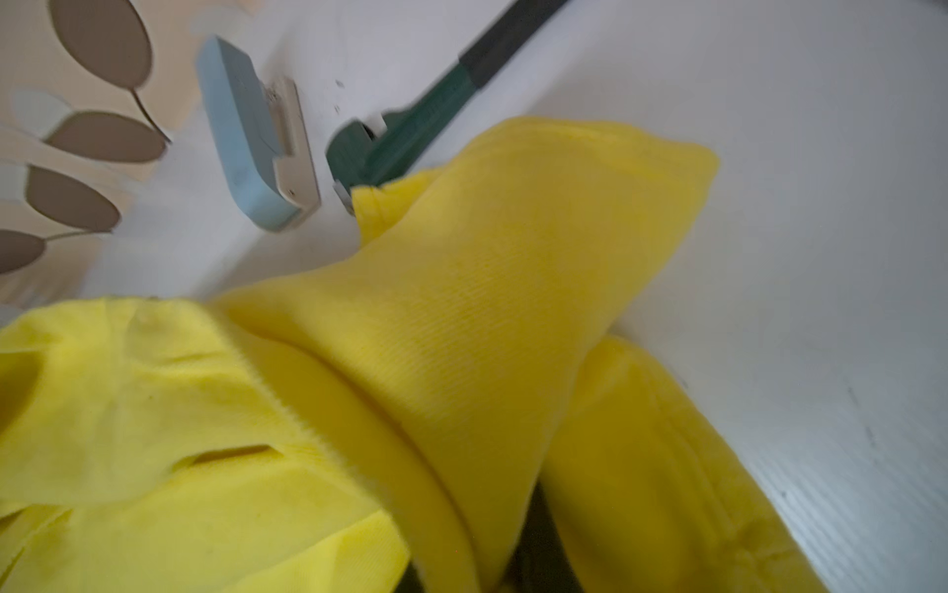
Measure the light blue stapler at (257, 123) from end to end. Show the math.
Real size ≈ 14.6 cm
Edge pixels: (236, 48), (286, 227)
Size in the image = √((286 − 236)² + (227 − 48)²) = 186 px
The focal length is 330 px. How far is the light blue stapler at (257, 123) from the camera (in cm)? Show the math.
Depth = focal length × real size ÷ size in the image = 330 × 14.6 ÷ 186 = 25.9 cm
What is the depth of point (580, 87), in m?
0.191
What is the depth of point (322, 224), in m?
0.270
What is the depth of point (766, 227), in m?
0.142
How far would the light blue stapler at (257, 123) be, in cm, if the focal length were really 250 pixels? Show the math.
Depth = focal length × real size ÷ size in the image = 250 × 14.6 ÷ 186 = 19.6 cm
